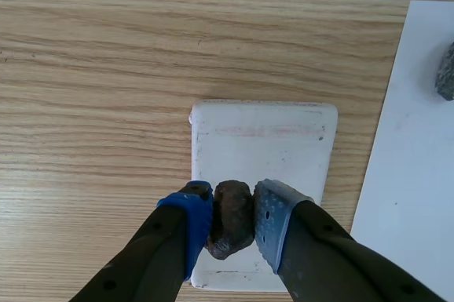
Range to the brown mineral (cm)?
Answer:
13.2 centimeters
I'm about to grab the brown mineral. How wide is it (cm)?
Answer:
1.7 centimeters
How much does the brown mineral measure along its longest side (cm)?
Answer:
3.4 centimeters
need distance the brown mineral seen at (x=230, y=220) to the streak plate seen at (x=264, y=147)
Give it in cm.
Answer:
3.4 centimeters
